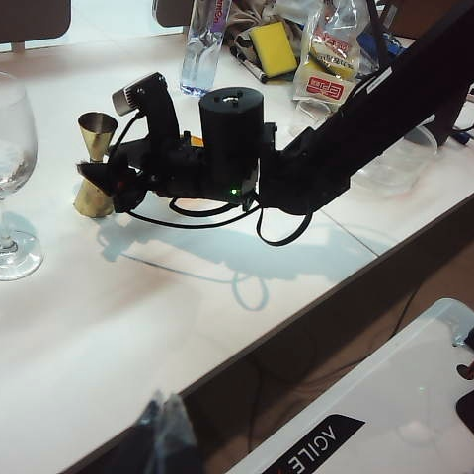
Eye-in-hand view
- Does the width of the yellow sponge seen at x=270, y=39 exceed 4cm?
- yes
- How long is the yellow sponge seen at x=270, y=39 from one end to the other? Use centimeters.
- 10.4cm
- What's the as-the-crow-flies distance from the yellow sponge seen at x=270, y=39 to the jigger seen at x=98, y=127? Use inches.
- 22.9in
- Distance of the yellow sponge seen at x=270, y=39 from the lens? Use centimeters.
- 94.3cm
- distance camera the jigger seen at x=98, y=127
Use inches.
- 20.1in
